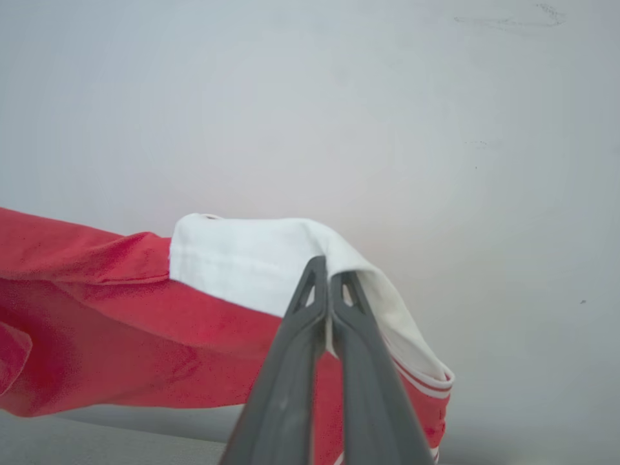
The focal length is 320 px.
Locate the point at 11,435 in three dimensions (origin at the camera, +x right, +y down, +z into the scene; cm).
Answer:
(-42.1, 28.7, 45.5)

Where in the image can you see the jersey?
(88, 323)

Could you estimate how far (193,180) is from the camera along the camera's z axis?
1.305ft

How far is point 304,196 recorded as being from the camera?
0.37 meters

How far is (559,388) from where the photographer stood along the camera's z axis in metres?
0.39

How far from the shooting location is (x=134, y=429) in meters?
0.50

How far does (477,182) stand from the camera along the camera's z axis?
318mm

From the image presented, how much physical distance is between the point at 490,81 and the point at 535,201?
13.1 cm

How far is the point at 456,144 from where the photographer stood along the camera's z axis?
32.6cm

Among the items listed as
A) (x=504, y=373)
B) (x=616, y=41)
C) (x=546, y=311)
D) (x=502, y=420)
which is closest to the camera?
(x=616, y=41)

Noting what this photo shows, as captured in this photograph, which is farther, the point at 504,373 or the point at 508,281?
the point at 504,373

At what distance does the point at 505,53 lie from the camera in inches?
11.66

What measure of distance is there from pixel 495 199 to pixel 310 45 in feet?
0.84

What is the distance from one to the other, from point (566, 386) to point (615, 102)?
1.153 ft

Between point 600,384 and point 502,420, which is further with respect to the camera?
point 502,420

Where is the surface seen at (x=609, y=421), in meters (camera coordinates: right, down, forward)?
(0.420, 0.267, 0.392)

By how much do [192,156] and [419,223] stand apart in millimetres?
279

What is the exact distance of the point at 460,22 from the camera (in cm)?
30.1
